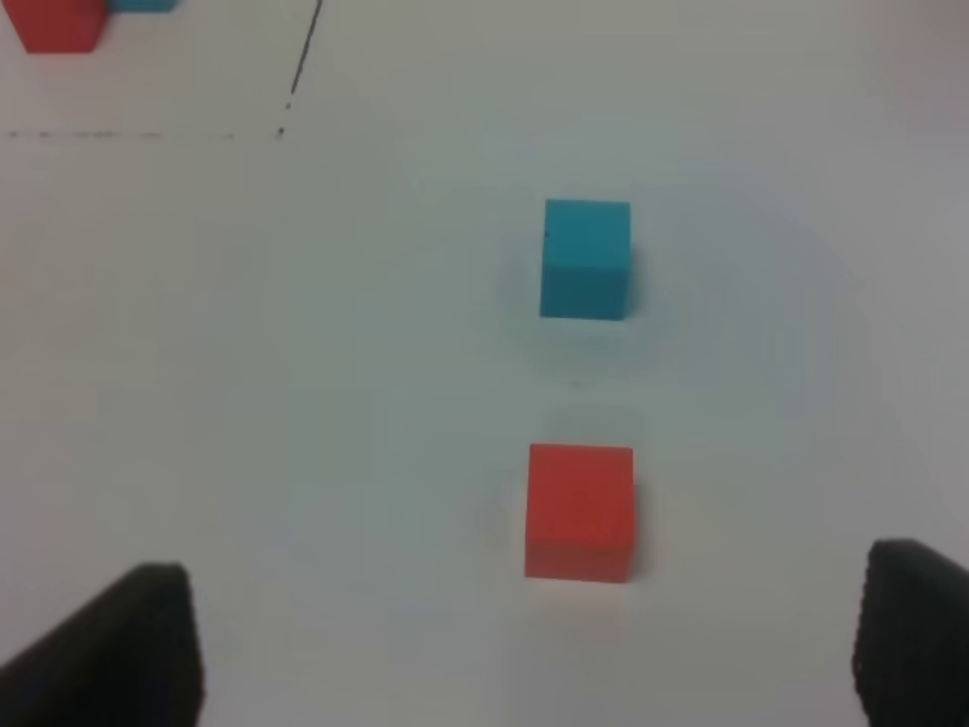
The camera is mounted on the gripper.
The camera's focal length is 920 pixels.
Prompt: Would the tool's pointing direction hit within 5cm of the cyan cube at <586, 256>?
Response: no

Prompt: Is the cyan cube at <586, 256> still farther away than 15cm along the line the tool tip is pointing?
Response: yes

Prompt: Should the hand be moved left or right to match up with the red matte cube at <580, 521>? Reply in plain English.
Response: Compared with the jaws, the red matte cube at <580, 521> is off to the right.

